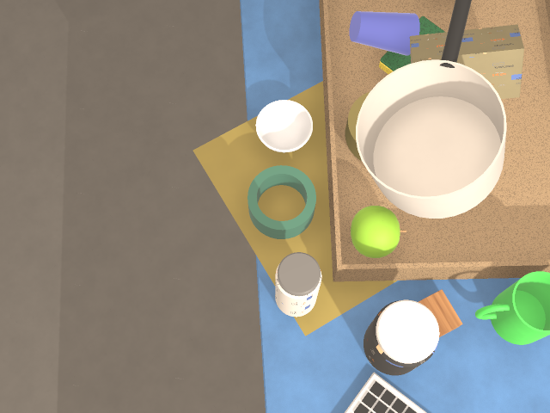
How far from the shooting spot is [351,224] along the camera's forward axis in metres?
1.124

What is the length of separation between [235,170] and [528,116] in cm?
48.8

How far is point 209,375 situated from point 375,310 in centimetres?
71.5

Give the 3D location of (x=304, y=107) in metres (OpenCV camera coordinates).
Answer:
(0.047, -0.158, 1.159)

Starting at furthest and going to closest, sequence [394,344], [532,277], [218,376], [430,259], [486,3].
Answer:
1. [218,376]
2. [486,3]
3. [430,259]
4. [532,277]
5. [394,344]

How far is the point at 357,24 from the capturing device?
1.136 meters

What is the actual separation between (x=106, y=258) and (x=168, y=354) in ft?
0.929

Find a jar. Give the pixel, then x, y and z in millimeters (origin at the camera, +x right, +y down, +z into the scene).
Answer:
(297, 284), at (30, 101, 942)

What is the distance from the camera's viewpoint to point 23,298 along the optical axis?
1.744m

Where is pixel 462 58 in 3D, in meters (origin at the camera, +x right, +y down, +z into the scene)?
(0.276, -0.217, 1.064)

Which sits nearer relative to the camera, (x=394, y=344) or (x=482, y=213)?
(x=394, y=344)

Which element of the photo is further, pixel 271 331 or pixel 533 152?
pixel 533 152

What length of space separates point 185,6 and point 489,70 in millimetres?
1156

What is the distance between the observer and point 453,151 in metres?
1.072

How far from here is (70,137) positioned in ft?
6.183

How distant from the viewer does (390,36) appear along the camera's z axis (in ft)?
3.721

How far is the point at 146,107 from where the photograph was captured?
1913 millimetres

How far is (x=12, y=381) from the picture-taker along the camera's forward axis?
1679mm
